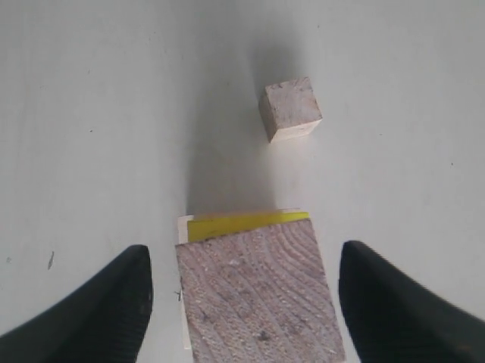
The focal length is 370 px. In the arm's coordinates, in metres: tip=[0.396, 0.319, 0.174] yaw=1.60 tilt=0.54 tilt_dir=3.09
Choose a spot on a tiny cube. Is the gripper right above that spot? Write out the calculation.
Tiny cube: pixel (290, 113)
Going straight down, the gripper lands at: (244, 270)
Gap right in the picture: about 0.049 m
Gap up in the picture: about 0.110 m
Picture right, in the arm's axes = (cos(yaw), sin(yaw)) = (cos(1.60), sin(1.60)) = (-0.029, 1.000)
Picture up, in the arm's axes = (-sin(yaw), cos(yaw)) = (-1.000, -0.029)
Move = gap right * picture right + gap up * picture up = 0.049 * (-0.029, 1.000) + 0.110 * (-1.000, -0.029) = (-0.111, 0.046) m
Goal = tip + move = (0.396, 0.319) + (-0.111, 0.046) = (0.285, 0.365) m
Length of the move = sqrt((-0.111)^2 + 0.046^2) = 0.120 m
Lined up (within 0.02 m)? 0.120 >= 0.02, so no
